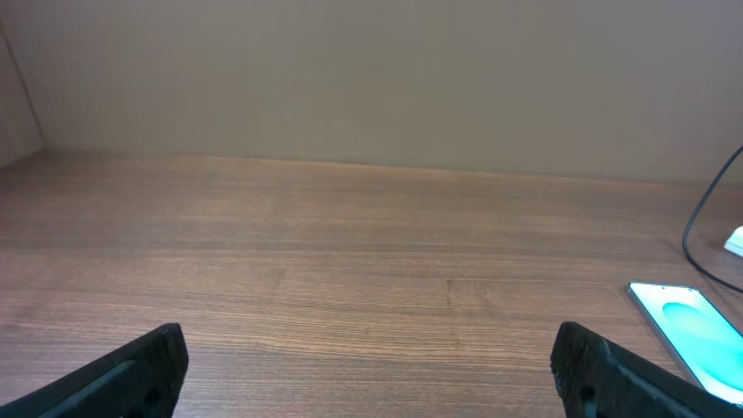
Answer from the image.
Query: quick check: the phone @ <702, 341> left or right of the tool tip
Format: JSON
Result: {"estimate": "right"}
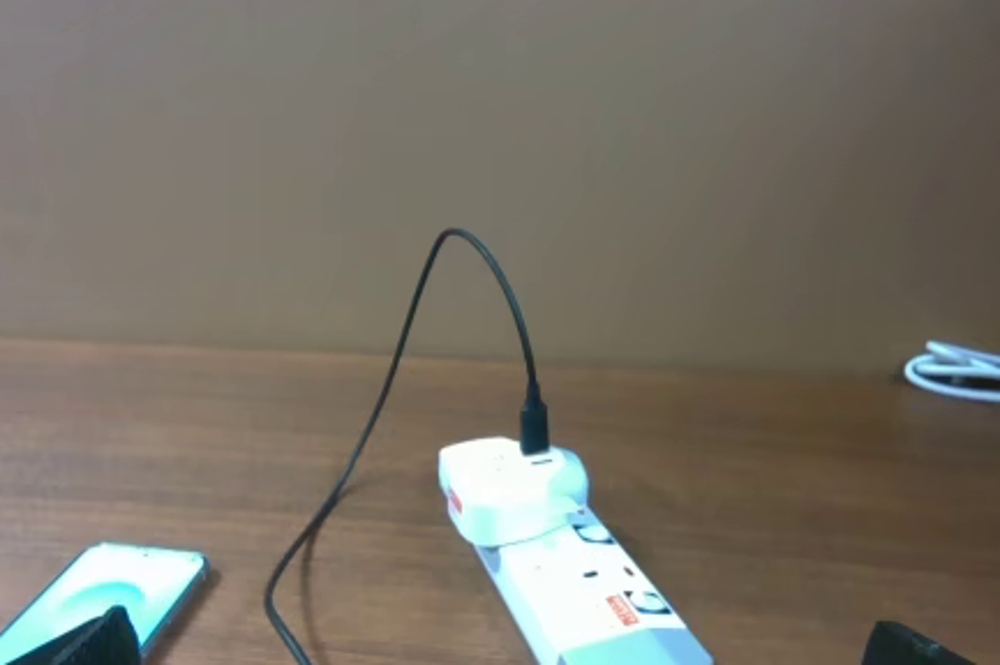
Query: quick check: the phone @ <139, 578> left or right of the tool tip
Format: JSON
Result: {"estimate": "left"}
